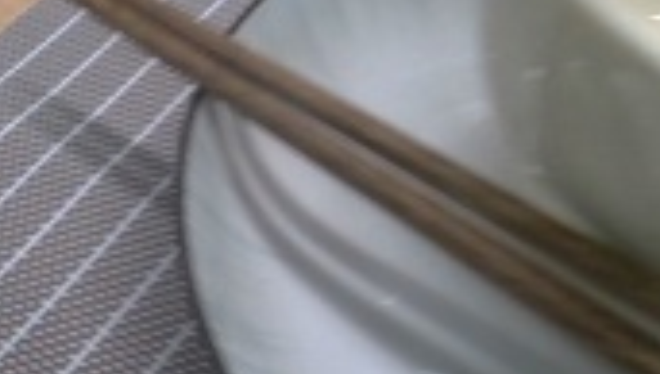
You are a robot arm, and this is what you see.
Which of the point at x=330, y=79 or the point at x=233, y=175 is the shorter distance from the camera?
the point at x=233, y=175
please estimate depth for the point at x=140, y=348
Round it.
6in
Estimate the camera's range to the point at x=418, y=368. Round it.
6in
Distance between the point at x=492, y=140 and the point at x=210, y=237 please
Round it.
3in
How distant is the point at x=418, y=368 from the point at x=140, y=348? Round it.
2in
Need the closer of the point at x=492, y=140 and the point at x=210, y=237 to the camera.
the point at x=210, y=237
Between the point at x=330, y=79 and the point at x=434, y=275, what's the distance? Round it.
2in
